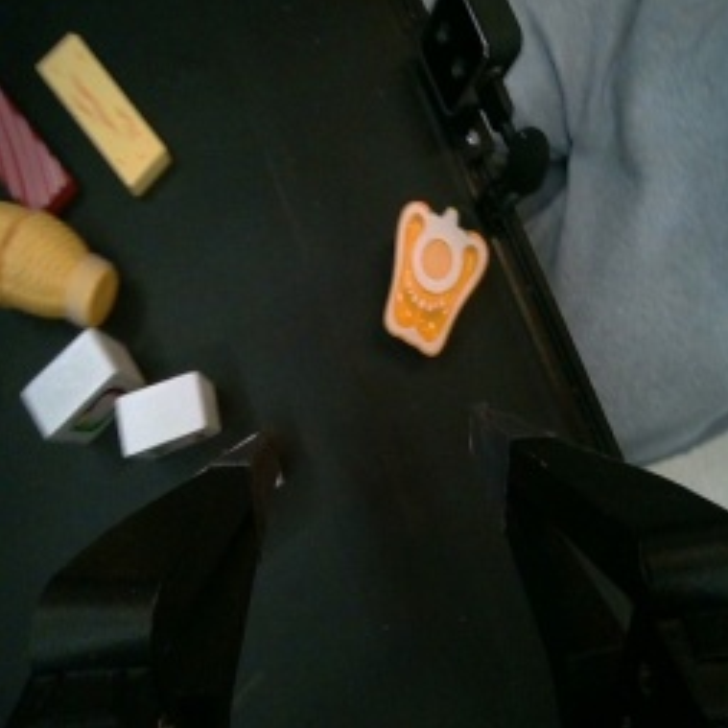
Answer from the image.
1. How far is the spot at pixel (620, 392) away from the tan block @ (107, 116), in meters?
0.425 meters
2. what is distance of the spot at pixel (41, 113) to the camera
Give it in meters.
0.260 meters
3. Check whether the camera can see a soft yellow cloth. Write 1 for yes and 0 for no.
0
